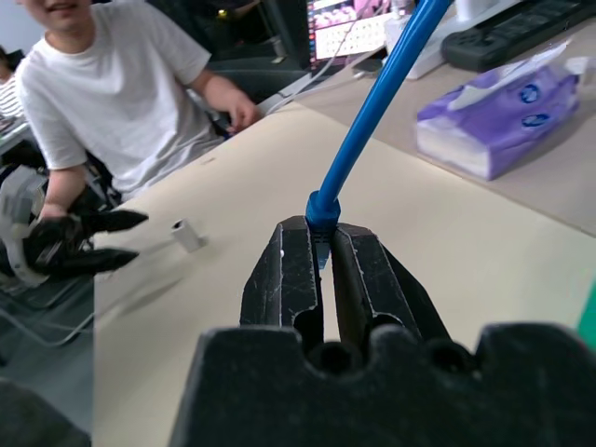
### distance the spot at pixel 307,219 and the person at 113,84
37.2 inches

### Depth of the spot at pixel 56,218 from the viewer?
16.0 inches

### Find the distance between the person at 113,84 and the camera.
34.4 inches

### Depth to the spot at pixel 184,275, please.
16.7 inches

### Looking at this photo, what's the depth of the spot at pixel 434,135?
14.4 inches

